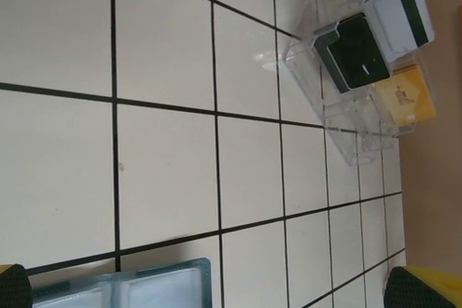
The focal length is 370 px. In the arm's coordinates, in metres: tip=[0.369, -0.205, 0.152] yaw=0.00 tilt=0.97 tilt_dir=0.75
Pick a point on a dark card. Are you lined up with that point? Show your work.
Dark card: at (354, 53)
Going straight down, the gripper lands at: (5, 239)
Error right in the picture ≈ 0.315 m
Error up in the picture ≈ 0.176 m
Picture right, in the arm's axes = (cos(yaw), sin(yaw)) = (cos(0.00), sin(0.00)) = (1.000, 0.000)
Picture up, in the arm's axes = (-sin(yaw), cos(yaw)) = (0.000, 1.000)
Move = error right × picture right + error up × picture up = 0.315 × (1.000, 0.000) + 0.176 × (0.000, 1.000) = (0.315, 0.176) m
Goal = tip + move = (0.369, -0.205) + (0.315, 0.176) = (0.684, -0.029) m
Distance to move = √(0.315² + 0.176²) = 0.361 m
Lined up (within 0.02 m)? 0.361 ≥ 0.02, so no
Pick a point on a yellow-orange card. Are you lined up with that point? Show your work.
Yellow-orange card: at (405, 94)
Going straight down, the gripper lands at: (5, 239)
Error right in the picture ≈ 0.411 m
Error up in the picture ≈ 0.147 m
Picture right, in the arm's axes = (cos(yaw), sin(yaw)) = (cos(0.00), sin(0.00)) = (1.000, 0.000)
Picture up, in the arm's axes = (-sin(yaw), cos(yaw)) = (0.000, 1.000)
Move = error right × picture right + error up × picture up = 0.411 × (1.000, 0.000) + 0.147 × (0.000, 1.000) = (0.411, 0.147) m
Goal = tip + move = (0.369, -0.205) + (0.411, 0.147) = (0.780, -0.058) m
Distance to move = √(0.411² + 0.147²) = 0.436 m
Lined up (within 0.02 m)? 0.436 ≥ 0.02, so no
